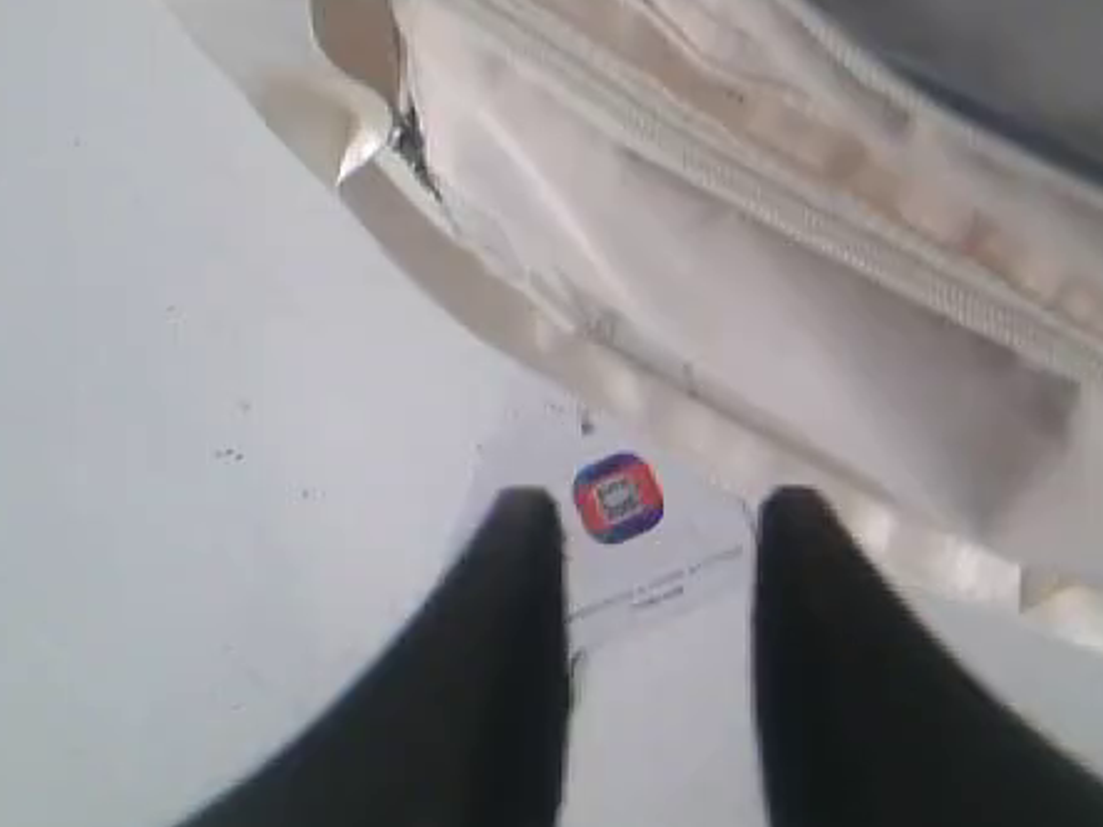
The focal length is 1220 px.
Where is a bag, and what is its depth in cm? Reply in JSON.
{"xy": [1094, 356], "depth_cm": 22.0}
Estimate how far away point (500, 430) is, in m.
0.377
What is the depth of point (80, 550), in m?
0.393
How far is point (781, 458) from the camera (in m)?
0.360
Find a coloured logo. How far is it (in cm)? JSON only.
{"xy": [607, 515], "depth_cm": 10.7}
